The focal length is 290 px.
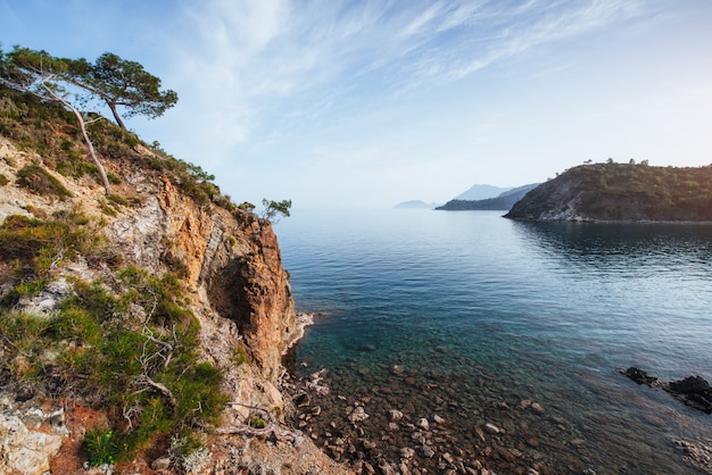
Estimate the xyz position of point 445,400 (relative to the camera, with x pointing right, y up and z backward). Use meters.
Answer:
(6.49, -11.87, -21.42)

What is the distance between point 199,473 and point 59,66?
91.1 feet

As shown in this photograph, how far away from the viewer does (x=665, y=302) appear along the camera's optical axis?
3978 centimetres

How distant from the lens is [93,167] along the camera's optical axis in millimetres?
19312

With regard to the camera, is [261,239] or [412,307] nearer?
[261,239]

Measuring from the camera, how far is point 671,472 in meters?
15.6

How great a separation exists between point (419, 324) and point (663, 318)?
1142 inches

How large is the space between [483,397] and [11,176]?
103ft

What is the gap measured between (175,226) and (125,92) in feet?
53.7

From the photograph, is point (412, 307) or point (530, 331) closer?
point (530, 331)

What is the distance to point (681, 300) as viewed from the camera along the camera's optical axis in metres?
40.4

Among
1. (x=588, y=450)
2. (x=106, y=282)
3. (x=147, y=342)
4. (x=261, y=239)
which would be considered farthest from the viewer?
(x=261, y=239)

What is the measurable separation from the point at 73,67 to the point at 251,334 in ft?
87.0

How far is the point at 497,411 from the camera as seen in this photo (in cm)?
2017

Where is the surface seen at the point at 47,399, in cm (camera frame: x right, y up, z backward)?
(-982, -515, -937)

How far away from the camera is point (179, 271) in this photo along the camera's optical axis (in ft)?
62.0

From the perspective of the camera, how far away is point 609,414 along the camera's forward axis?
786 inches

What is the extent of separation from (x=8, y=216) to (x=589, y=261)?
8525 cm

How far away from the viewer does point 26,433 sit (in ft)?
27.6

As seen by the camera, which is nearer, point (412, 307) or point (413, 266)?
point (412, 307)

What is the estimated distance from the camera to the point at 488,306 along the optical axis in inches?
1594

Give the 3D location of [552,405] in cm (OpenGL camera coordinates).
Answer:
(1387, -1186, -2083)

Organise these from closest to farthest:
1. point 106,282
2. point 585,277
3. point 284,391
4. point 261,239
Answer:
point 106,282
point 284,391
point 261,239
point 585,277
